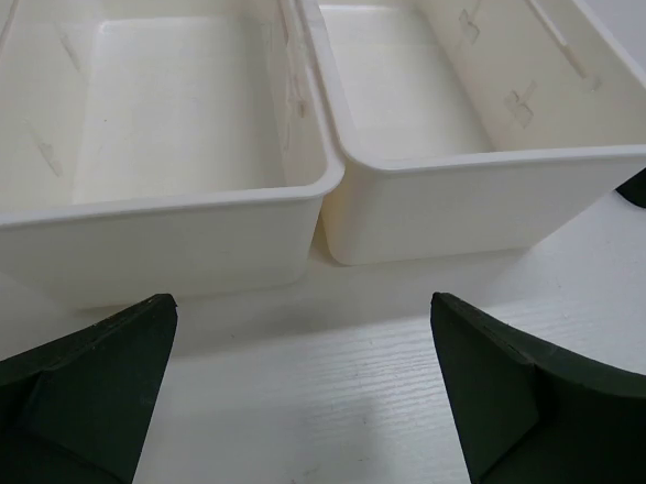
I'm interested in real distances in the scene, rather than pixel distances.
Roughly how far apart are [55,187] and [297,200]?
0.149 meters

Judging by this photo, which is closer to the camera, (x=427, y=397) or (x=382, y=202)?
(x=382, y=202)

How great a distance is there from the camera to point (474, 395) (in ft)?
0.357

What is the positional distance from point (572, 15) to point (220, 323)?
23.0 cm

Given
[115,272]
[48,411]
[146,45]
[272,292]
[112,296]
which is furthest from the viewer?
[146,45]

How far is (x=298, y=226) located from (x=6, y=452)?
10.7 cm

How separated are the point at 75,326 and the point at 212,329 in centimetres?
6.4

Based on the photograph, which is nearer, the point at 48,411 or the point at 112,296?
the point at 48,411

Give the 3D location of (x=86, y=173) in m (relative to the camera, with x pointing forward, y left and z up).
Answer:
(0.238, 0.132, 0.038)

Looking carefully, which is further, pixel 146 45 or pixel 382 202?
pixel 146 45

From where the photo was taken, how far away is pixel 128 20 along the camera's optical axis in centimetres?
31.5

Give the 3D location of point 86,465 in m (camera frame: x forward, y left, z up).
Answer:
(0.092, 0.052, -0.050)

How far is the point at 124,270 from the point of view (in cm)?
16.8

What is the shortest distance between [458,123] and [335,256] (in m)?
0.134

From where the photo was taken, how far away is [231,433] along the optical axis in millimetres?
180

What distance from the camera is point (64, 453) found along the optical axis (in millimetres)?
84

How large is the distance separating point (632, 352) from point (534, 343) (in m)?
0.165

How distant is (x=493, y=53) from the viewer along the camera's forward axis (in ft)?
0.921

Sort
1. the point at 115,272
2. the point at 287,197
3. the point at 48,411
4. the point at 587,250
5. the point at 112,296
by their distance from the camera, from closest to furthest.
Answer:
the point at 48,411, the point at 287,197, the point at 115,272, the point at 112,296, the point at 587,250

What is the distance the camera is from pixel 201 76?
28.7 cm

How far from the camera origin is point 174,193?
236 millimetres

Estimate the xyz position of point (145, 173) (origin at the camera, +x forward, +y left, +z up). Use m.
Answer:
(0.241, 0.100, 0.039)

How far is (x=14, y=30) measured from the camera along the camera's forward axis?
198mm
